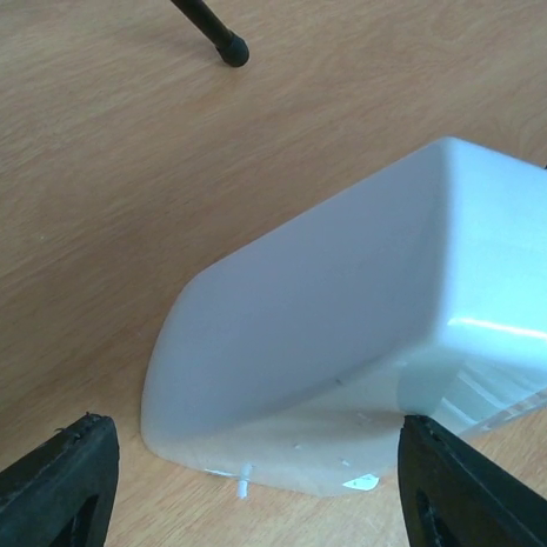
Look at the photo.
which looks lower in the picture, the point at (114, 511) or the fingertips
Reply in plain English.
The point at (114, 511) is lower in the picture.
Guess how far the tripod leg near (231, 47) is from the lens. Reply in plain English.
30.5 centimeters or so.
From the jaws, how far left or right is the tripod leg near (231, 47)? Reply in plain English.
2.1 centimeters left, roughly.
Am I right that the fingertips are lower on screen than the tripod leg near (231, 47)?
Yes.
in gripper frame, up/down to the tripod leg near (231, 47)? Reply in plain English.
Should be 7.7 centimeters up.
